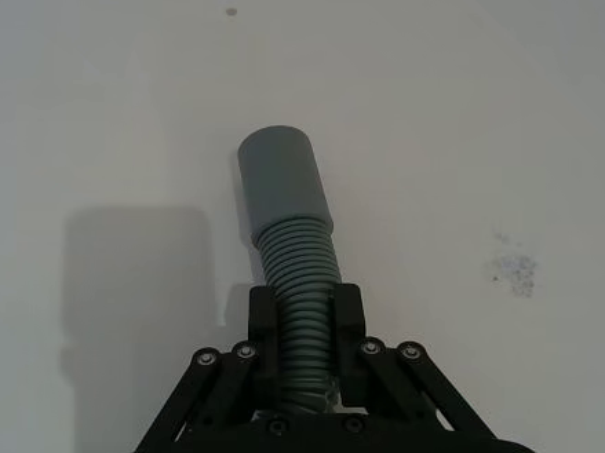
Q: Which of point (357, 205) and point (505, 448) is at the greater distance from the camera?
A: point (357, 205)
Q: What's the depth to point (54, 271), in cm?
A: 18.1 centimetres
Q: I want to know how far point (481, 183) is from the camera. (in cm)
A: 23.0 centimetres
Q: Distance, point (481, 183) to point (505, 448), in cm?
A: 13.7 centimetres
Q: How far back from the lens is point (80, 88), in cm?
A: 21.5 centimetres
Q: dist point (357, 205) to point (54, 271), in cm?
A: 11.5 centimetres
Q: What's the distance between point (15, 292) and point (310, 397), in cm?
A: 10.3 centimetres
Q: Could you estimate how far point (310, 397) is from the camera, in cm?
A: 15.8 centimetres
